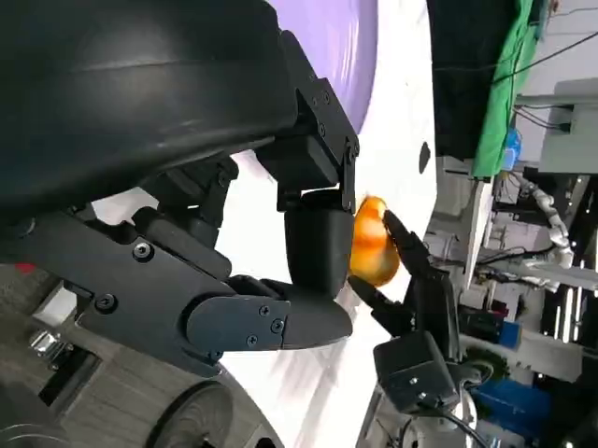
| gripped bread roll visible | yes |
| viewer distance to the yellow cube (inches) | not in view |
